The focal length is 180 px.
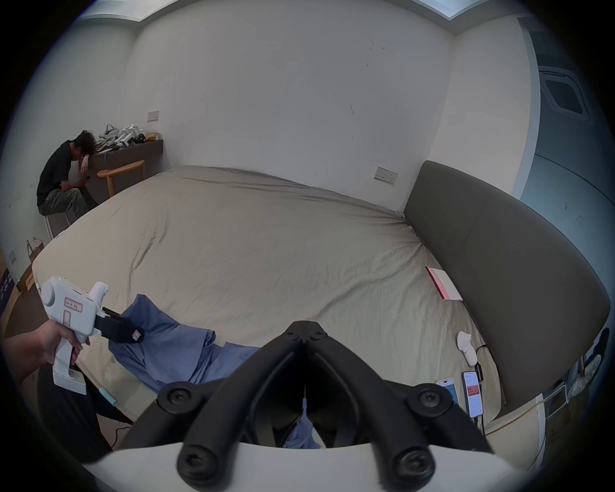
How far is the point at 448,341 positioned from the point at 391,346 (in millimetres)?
247

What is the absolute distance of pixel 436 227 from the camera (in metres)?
0.908

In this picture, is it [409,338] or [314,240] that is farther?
[314,240]

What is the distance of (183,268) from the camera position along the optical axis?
1.494 feet

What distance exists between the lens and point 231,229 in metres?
0.667

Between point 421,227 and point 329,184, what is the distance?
2.460ft

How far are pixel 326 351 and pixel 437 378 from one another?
0.522 metres

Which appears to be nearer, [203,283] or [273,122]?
[203,283]

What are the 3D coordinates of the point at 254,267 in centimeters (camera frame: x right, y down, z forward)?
(-16.3, 6.4, 53.8)

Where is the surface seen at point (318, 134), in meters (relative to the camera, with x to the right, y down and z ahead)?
(0.078, -0.803, 1.145)

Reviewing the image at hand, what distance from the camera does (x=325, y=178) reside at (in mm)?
1325

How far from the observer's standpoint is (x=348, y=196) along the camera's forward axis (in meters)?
1.348

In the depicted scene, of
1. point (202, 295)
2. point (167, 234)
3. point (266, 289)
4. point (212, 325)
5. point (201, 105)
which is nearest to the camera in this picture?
point (212, 325)

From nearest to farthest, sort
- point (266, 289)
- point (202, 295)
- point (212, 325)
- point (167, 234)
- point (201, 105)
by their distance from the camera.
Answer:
1. point (212, 325)
2. point (202, 295)
3. point (266, 289)
4. point (167, 234)
5. point (201, 105)

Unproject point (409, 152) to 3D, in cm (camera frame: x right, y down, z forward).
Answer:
(77.5, -71.7, 112.7)

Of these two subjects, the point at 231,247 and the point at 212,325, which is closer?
the point at 212,325

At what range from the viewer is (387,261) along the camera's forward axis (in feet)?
2.406

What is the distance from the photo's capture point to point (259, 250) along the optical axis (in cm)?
61.2

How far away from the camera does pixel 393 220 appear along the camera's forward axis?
3.923ft

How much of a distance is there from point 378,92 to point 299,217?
3.572 feet

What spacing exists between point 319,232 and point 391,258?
349mm

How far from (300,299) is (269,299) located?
0.273ft

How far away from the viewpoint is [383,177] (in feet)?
4.162
